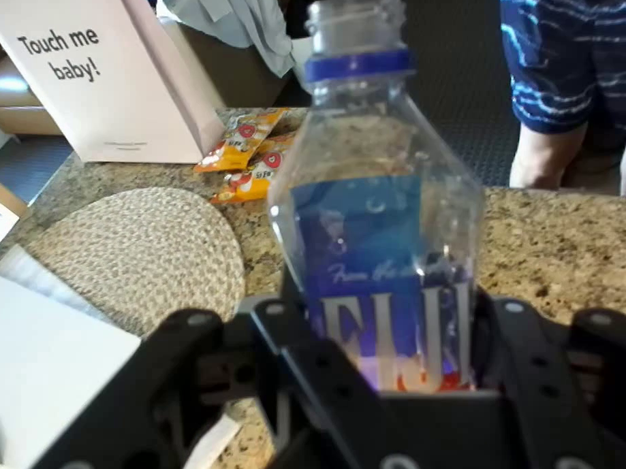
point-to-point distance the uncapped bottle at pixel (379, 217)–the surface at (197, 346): 6 centimeters.
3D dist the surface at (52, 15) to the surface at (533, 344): 56 centimeters.
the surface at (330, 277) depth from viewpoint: 13 centimeters.
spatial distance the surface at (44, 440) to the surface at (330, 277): 39 centimeters.
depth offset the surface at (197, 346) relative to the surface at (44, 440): -30 centimeters.
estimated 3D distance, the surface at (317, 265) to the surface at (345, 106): 4 centimeters.
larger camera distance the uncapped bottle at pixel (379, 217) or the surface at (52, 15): The surface at (52, 15).
